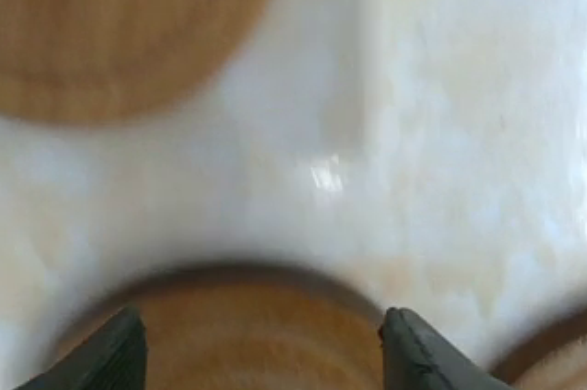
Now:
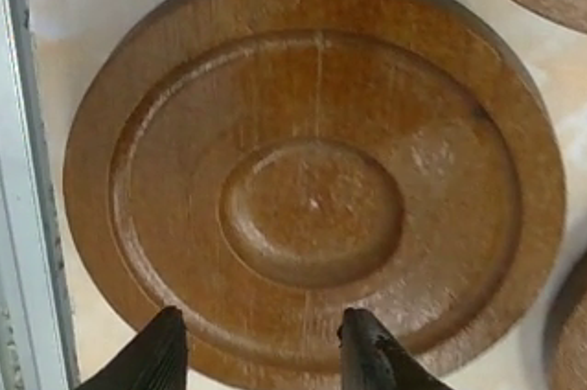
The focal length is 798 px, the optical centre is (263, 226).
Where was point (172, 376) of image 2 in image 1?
on the gripper
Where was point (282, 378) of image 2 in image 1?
out of view
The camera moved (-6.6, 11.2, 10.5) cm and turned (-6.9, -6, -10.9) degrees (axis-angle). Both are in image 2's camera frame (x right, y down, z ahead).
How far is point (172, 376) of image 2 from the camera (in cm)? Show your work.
Same point in image 1: it moves with the camera, so can't triangulate
Depth ≈ 11.9 cm
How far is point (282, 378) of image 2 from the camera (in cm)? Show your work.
Same point in image 1: out of view, so can't triangulate
Depth ≈ 20.2 cm
